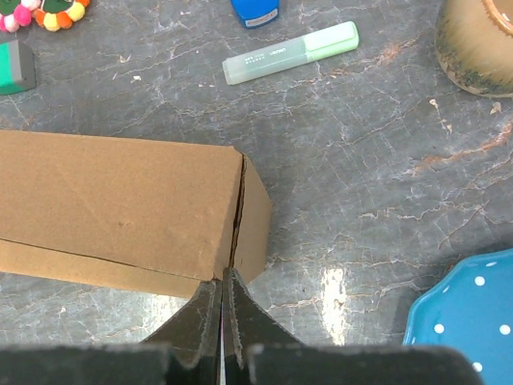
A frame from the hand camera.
Sweeping your eyes right to left across the picture, which one do you see second, the blue eraser or the tan cup?
A) the blue eraser B) the tan cup
A) the blue eraser
In a vertically flipped version of this photo, is the paper box near x=125, y=213 on the left or right?
A) left B) right
A) left
In the camera image, is it false that the tan cup isn't on the teal block near x=5, y=66's left?
A) no B) yes
A) no
Would a robot that believes the teal block near x=5, y=66 is further right than the blue eraser in this view be mistaken?
A) yes B) no
A) yes
If the image is read out row by row starting from the top, is the teal block near x=5, y=66 reached before the blue eraser?
A) yes B) no
B) no
If the tan cup were picked up and set down right beside the teal block near x=5, y=66, would it have moved mostly away from the camera or toward the camera?
A) away from the camera B) toward the camera
A) away from the camera
